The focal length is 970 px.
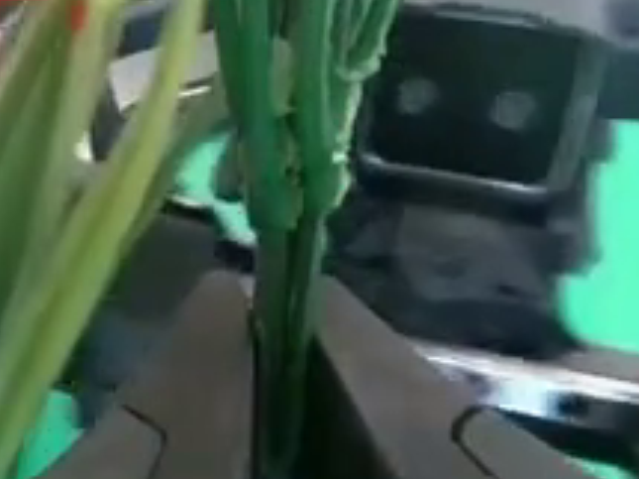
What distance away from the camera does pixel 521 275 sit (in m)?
0.217

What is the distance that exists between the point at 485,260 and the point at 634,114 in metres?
0.043

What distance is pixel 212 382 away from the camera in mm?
79

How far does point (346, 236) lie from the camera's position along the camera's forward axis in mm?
221

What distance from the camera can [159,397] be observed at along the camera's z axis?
7.6 centimetres

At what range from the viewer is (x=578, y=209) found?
0.727 ft

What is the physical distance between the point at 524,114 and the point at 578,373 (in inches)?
2.18

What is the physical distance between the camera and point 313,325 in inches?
3.80

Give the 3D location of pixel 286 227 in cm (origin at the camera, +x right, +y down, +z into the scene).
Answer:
(-0.3, -0.1, 9.4)

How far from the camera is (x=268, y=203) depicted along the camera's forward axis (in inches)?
3.65

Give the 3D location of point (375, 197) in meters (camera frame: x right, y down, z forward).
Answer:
(0.012, -0.010, 0.224)

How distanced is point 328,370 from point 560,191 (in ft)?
0.467

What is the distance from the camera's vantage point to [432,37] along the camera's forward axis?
19.7 cm

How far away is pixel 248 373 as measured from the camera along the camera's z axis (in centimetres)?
8.2

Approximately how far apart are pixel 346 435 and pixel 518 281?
139 mm

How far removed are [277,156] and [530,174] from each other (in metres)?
0.135

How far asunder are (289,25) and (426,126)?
4.96 inches

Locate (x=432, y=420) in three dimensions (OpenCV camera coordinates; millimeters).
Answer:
(8, 13, 76)
